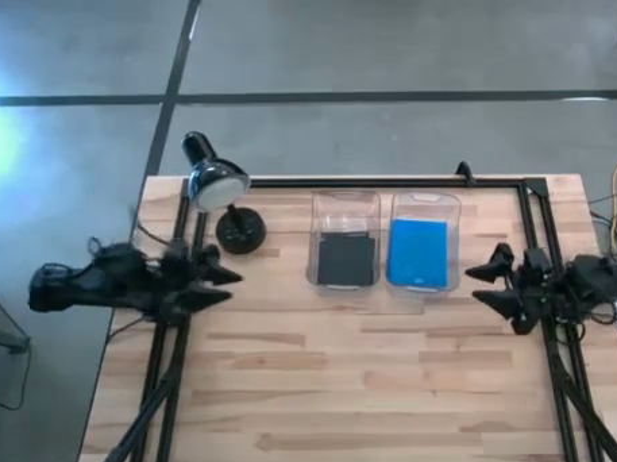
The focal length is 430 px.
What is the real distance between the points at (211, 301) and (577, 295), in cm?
64.7
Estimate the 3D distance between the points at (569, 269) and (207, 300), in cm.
64.2
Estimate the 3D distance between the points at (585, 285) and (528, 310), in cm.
10.8
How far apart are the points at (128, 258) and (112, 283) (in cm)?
8.5
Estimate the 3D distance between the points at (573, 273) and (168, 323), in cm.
69.7
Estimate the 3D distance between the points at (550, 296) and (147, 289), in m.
0.734
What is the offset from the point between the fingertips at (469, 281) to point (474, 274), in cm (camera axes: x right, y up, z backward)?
1.7, 1.0, -2.6
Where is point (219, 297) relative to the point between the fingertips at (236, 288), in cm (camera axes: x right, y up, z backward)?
-2.5, -1.4, 2.4
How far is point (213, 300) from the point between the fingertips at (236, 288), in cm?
4.6
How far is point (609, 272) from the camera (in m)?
0.722
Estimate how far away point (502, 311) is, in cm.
77.0
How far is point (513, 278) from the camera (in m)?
0.792
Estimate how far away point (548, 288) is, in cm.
76.9
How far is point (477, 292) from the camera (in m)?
0.761
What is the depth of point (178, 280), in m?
0.765
